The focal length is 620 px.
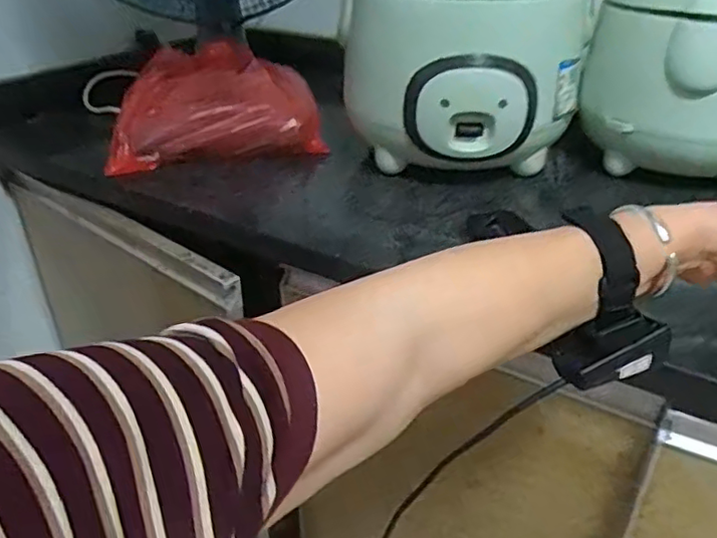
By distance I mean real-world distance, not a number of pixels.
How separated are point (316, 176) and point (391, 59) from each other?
166 mm

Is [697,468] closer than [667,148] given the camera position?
Yes

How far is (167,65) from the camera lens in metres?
0.75

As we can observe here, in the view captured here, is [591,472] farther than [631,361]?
Yes

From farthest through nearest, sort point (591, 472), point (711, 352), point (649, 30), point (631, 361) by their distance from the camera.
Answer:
point (649, 30) → point (591, 472) → point (711, 352) → point (631, 361)

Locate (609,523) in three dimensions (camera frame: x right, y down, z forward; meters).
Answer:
(0.237, 0.241, 0.585)

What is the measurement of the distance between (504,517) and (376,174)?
42.2cm

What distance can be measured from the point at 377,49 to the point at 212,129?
0.21 meters

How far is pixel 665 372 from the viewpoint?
18.36 inches

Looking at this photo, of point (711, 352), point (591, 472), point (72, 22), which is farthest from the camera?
point (72, 22)

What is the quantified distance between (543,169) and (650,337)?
0.39 meters

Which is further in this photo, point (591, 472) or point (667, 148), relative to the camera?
point (667, 148)

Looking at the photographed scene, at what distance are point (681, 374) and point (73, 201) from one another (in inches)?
27.82

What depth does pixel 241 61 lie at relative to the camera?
33.71 inches

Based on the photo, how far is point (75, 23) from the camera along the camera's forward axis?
2.918 ft

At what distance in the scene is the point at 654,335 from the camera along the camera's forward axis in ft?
1.28

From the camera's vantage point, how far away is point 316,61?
119.0 centimetres

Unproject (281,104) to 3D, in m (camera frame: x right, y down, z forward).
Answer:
(-0.106, -0.228, 0.858)

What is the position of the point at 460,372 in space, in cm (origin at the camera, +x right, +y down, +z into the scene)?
(5.6, 5.7, 33.9)

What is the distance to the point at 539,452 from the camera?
598mm

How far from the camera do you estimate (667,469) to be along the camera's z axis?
504 millimetres

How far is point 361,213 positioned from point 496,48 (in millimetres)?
221

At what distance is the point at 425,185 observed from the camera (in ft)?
2.34
